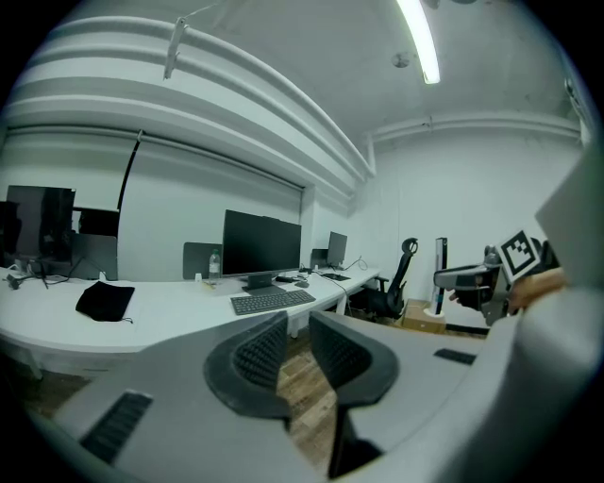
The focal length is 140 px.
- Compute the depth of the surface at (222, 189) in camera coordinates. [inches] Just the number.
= 44.7
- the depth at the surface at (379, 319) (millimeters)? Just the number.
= 1771
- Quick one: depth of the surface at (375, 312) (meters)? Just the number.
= 1.378
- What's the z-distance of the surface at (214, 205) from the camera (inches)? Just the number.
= 43.4
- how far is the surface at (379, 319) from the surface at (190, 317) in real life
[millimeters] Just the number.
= 2220
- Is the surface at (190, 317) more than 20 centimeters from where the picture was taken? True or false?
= True
